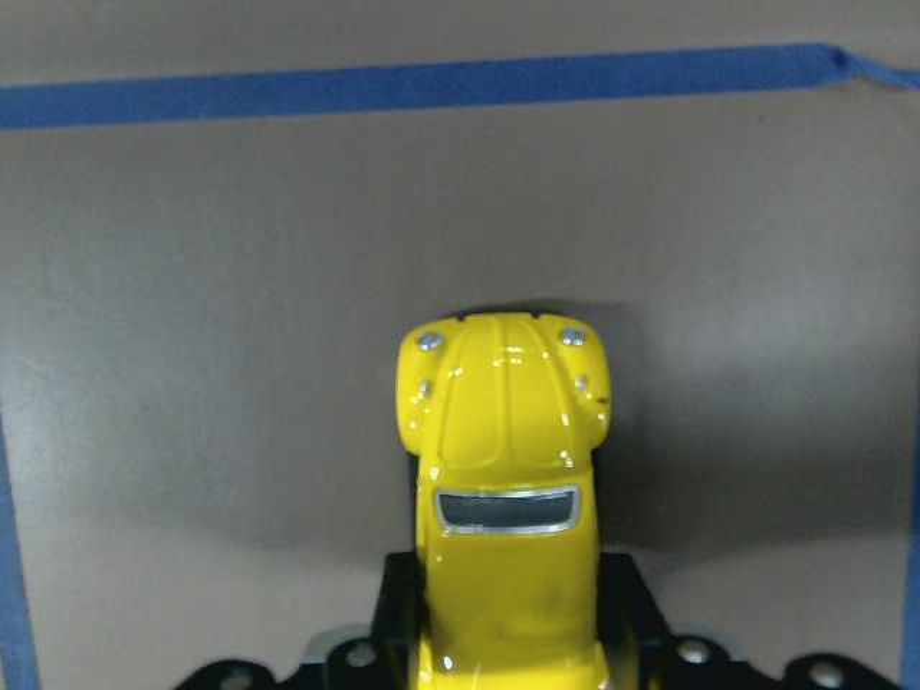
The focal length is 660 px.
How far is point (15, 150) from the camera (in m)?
0.16
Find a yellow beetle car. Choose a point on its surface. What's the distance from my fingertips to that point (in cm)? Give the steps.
Where the fingertips would meet: pixel (515, 586), depth ~ 16.0 cm
Yellow beetle car: pixel (503, 476), depth ~ 13.7 cm
Forward = object depth - fingertip depth = 13.7 - 16.0 = -2.3 cm
Right of the fingertips ~ -0.4 cm
Down from the fingertips ~ -3.1 cm
Distance = sqrt(forward**2 + right**2 + down**2) = sqrt((-2.3)**2 + (-0.4)**2 + (-3.1)**2) = 3.9 cm
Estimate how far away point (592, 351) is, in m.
0.15
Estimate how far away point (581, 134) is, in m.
0.16
